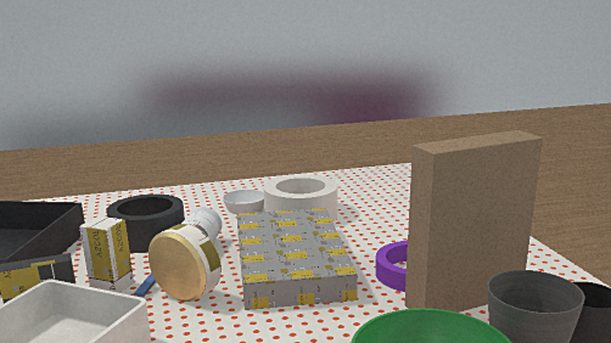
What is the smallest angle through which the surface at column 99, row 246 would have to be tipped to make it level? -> 90°
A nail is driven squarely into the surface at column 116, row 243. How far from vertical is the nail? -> 90°
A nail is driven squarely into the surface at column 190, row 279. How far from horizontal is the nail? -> 0°
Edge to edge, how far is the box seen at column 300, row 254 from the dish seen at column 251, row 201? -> 76 mm
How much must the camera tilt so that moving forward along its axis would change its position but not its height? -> 17°
